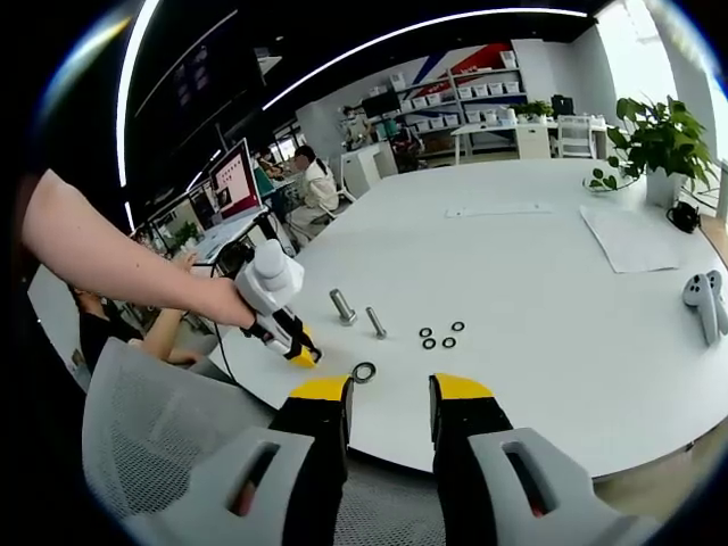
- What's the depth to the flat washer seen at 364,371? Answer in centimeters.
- 32.3 centimeters.
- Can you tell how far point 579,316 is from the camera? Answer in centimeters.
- 25.1 centimeters.
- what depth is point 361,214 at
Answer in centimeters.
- 88.5 centimeters.
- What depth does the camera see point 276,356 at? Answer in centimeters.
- 39.8 centimeters.
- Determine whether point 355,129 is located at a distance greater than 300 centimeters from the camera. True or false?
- True.
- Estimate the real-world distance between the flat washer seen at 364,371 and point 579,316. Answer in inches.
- 13.0 inches.
